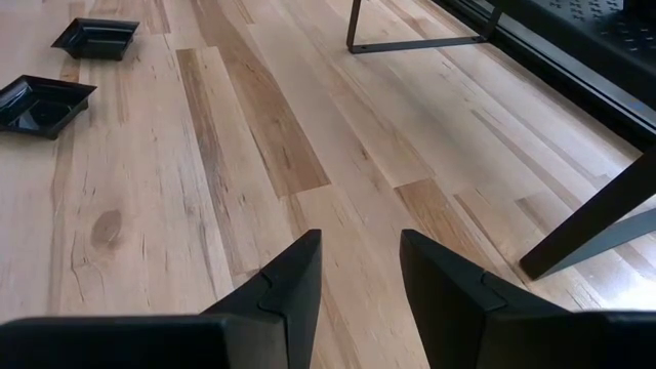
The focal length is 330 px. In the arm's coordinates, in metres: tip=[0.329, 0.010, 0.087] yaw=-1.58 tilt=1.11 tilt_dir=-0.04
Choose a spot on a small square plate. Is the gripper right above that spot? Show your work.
Small square plate: at (42, 101)
Going straight down, the gripper lands at: (346, 344)
Offset right in the image ≈ -0.251 m
Offset up in the image ≈ 0.175 m
Image right, in the arm's axes = (cos(yaw), sin(yaw)) = (cos(-1.58), sin(-1.58)) = (-0.009, -1.000)
Image up, in the arm's axes = (-sin(yaw), cos(yaw)) = (1.000, -0.009)
Move = offset right × image right + offset up × image up = -0.251 × (-0.009, -1.000) + 0.175 × (1.000, -0.009) = (0.177, 0.249) m
New position = tip + move = (0.329, 0.010) + (0.177, 0.249) = (0.506, 0.259) m
Distance to move = √(0.177² + 0.249²) = 0.305 m
Lined up (within 0.02 m)? 0.305 ≥ 0.02, so no
